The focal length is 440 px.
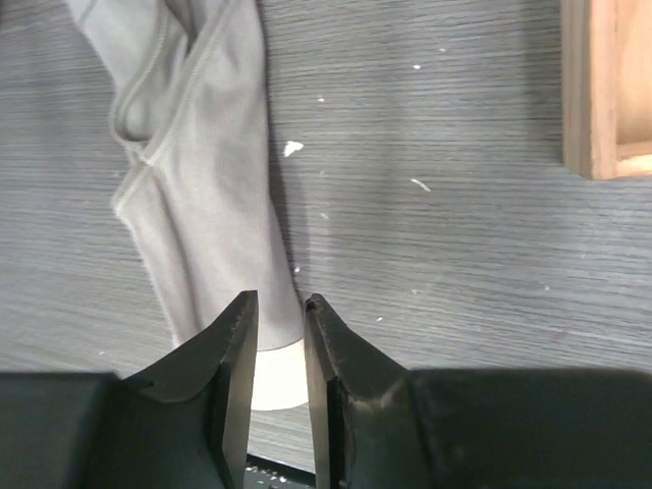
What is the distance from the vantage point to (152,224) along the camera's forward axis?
0.220m

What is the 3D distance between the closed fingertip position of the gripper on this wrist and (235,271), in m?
0.088

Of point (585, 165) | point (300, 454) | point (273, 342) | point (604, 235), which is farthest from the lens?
point (300, 454)

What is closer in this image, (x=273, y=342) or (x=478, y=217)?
(x=478, y=217)

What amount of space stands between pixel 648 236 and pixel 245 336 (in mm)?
168

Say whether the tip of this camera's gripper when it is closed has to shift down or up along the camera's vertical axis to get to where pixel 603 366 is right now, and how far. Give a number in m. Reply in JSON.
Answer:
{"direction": "down", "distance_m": 0.033}

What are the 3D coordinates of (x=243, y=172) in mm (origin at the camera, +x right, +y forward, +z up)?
(-42, 222, 37)

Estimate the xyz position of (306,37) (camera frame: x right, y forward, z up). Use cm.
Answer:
(-1.0, 20.5, 9.6)

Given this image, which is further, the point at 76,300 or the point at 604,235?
the point at 76,300

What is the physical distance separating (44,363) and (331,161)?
279 mm

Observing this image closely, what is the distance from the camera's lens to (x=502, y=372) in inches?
1.44

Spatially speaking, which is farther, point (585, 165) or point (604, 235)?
point (604, 235)

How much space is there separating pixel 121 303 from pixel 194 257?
88mm

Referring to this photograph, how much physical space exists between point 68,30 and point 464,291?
0.261m

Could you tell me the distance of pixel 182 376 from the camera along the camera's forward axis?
0.076m

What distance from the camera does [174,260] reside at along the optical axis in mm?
229

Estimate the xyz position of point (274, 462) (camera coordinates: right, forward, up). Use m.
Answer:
(-0.032, 0.271, -0.136)

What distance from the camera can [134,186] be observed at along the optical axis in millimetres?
217

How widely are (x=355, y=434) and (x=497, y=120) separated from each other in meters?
0.172

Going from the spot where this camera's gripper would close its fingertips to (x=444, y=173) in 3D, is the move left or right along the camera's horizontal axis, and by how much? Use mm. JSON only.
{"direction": "right", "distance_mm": 68}

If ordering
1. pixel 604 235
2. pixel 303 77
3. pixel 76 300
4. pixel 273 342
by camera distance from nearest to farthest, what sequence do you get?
pixel 604 235
pixel 303 77
pixel 273 342
pixel 76 300

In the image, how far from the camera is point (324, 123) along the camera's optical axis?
0.695 ft

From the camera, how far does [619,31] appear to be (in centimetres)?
16.8

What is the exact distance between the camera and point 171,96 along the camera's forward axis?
8.91 inches

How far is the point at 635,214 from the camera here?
0.601ft

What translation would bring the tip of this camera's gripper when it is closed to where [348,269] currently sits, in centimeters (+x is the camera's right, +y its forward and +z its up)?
(2.7, 7.7, 0.7)

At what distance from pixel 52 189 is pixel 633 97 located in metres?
0.312
